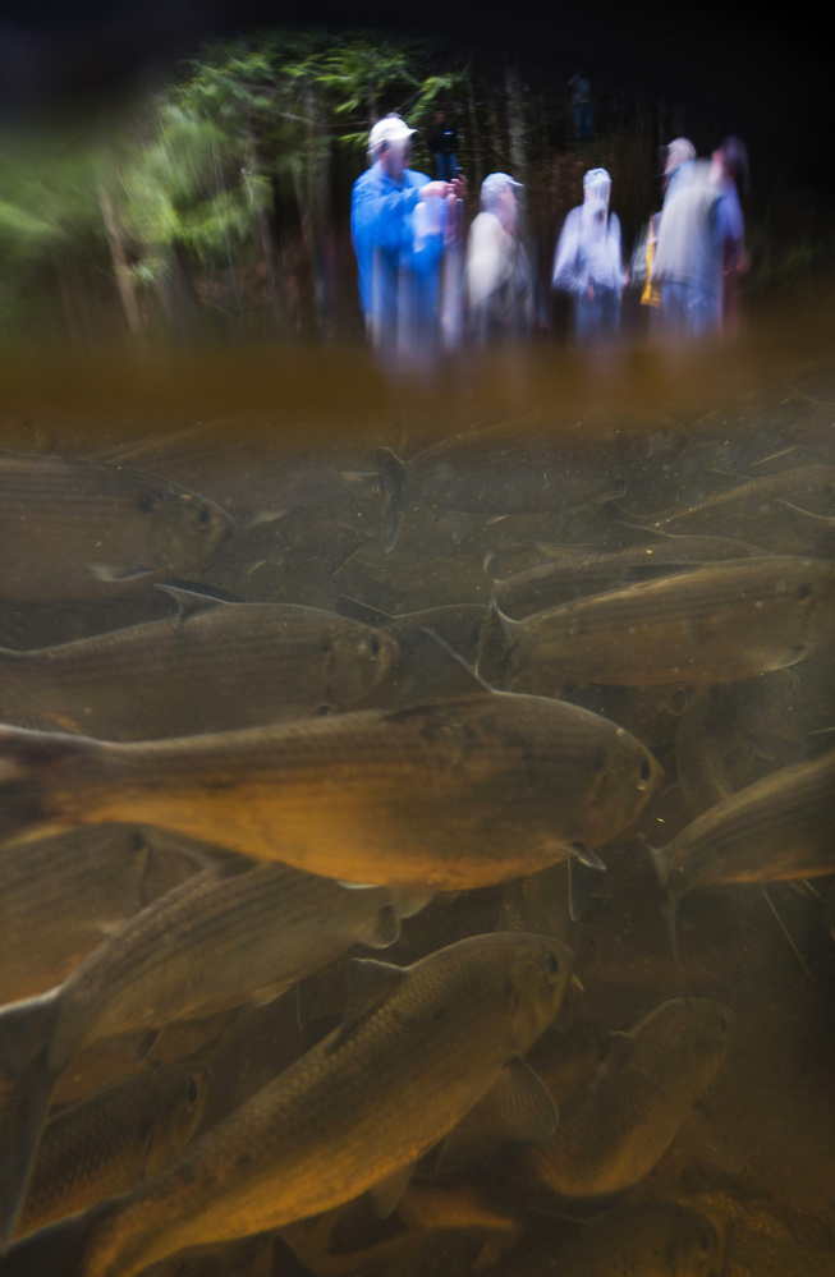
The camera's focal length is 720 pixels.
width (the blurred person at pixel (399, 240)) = 0.56 meters
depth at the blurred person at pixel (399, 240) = 4.54 meters
